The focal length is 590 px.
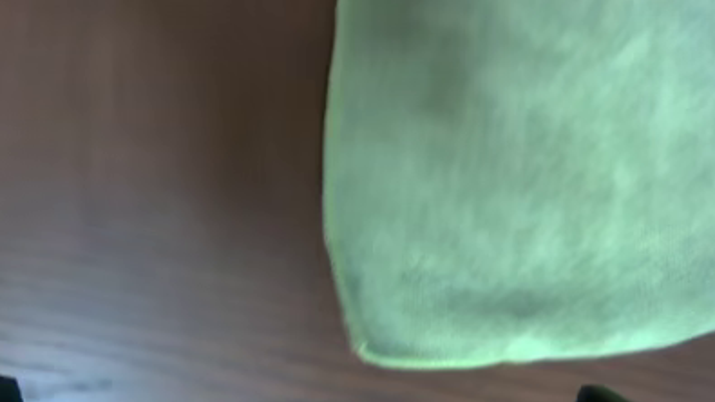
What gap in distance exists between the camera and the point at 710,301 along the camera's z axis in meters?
0.292

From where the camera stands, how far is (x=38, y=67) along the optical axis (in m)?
0.231

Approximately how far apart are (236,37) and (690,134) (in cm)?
22.6

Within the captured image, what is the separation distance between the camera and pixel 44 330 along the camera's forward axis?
22.8cm

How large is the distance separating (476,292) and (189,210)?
0.134 meters

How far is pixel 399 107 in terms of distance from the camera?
0.888 feet

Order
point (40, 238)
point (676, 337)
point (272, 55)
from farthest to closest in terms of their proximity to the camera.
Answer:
point (676, 337), point (272, 55), point (40, 238)

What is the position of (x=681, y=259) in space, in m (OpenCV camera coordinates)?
(0.154, 0.028, 0.300)

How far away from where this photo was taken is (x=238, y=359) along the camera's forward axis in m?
0.248

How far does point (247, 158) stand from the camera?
0.828ft

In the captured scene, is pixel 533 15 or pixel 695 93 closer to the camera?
pixel 533 15

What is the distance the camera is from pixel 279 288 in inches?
10.00

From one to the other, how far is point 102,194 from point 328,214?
9.7 centimetres

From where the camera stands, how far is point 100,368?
9.19 inches

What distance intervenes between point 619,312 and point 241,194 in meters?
0.181

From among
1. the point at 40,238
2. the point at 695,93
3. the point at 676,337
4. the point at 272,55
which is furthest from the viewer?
the point at 695,93

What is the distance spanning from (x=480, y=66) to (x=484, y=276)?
0.097 meters

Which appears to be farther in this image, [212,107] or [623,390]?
[623,390]

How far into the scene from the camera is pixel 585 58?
0.294 metres

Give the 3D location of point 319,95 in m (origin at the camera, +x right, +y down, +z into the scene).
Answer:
(-0.018, -0.047, 0.261)

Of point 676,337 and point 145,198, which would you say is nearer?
point 145,198

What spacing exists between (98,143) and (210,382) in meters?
0.112

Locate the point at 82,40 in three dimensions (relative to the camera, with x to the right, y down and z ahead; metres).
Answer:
(-0.116, -0.068, 0.236)
